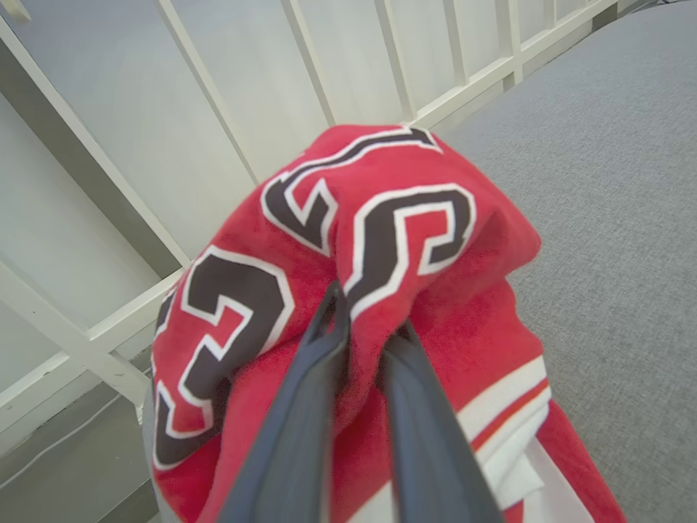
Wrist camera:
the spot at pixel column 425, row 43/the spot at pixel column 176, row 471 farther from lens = spot at pixel column 425, row 43
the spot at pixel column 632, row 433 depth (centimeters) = 14.5
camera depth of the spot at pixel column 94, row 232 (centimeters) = 72.2
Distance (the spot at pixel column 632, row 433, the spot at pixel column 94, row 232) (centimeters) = 87.3
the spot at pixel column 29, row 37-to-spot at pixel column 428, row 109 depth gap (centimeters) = 27.8
